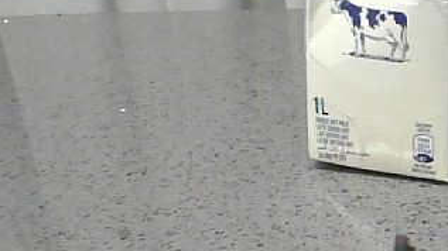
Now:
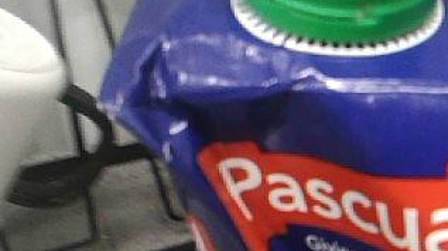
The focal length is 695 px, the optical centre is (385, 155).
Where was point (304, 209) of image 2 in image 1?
out of view
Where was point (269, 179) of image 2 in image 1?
out of view
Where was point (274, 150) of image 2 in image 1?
out of view
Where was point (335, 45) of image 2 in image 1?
out of view
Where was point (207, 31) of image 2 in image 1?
out of view
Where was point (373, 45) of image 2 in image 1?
out of view
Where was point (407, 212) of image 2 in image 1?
out of view
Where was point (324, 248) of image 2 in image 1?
out of view
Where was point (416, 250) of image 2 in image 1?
out of view
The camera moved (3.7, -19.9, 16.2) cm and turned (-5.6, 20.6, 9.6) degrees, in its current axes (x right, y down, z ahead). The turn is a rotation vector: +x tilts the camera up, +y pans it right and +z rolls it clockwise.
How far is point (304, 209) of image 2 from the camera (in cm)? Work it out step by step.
Match in image 1: out of view, so can't triangulate
Depth ≈ 10.2 cm
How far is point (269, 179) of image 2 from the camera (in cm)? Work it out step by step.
Match in image 1: out of view, so can't triangulate
Depth ≈ 9.9 cm
